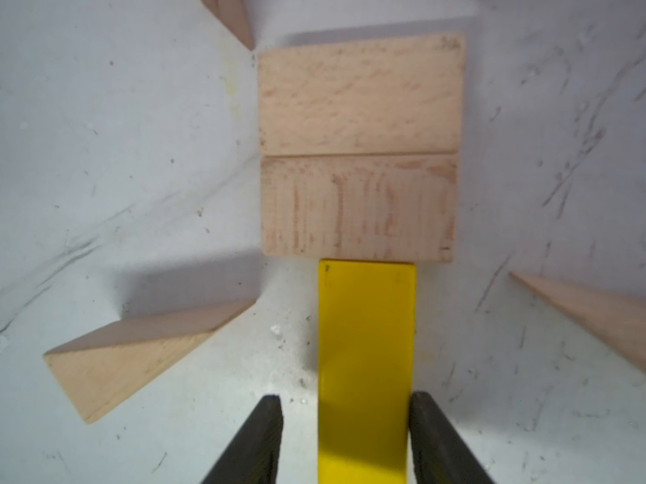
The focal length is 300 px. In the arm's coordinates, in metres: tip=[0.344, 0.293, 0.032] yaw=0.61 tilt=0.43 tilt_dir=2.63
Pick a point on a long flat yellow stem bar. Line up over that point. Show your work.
Long flat yellow stem bar: pixel (365, 349)
Going straight down, the gripper lands at: (344, 411)
Error right in the image ~ 0.007 m
Error up in the image ~ 0.020 m
Image right, in the arm's axes = (cos(yaw), sin(yaw)) = (cos(0.61), sin(0.61)) = (0.820, 0.573)
Image up, in the arm's axes = (-sin(yaw), cos(yaw)) = (-0.573, 0.820)
Move = error right * image right + error up * image up = 0.007 * (0.820, 0.573) + 0.020 * (-0.573, 0.820) = (-0.006, 0.020) m
Target = tip + move = (0.344, 0.293) + (-0.006, 0.020) = (0.338, 0.313) m
Distance to move = sqrt((-0.006)**2 + 0.020**2) = 0.021 m
Lined up already (within 0.02 m)? 0.021 >= 0.02, so no
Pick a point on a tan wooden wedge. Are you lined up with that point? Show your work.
Tan wooden wedge: pixel (130, 354)
Going straight down, the gripper lands at: (344, 411)
Error right in the image ~ -0.065 m
Error up in the image ~ 0.019 m
Image right, in the arm's axes = (cos(yaw), sin(yaw)) = (cos(0.61), sin(0.61)) = (0.820, 0.573)
Image up, in the arm's axes = (-sin(yaw), cos(yaw)) = (-0.573, 0.820)
Move = error right * image right + error up * image up = -0.065 * (0.820, 0.573) + 0.019 * (-0.573, 0.820) = (-0.064, -0.022) m
Target = tip + move = (0.344, 0.293) + (-0.064, -0.022) = (0.280, 0.271) m
Distance to move = sqrt((-0.064)**2 + (-0.022)**2) = 0.068 m
Lined up (within 0.02 m)? 0.068 >= 0.02, so no
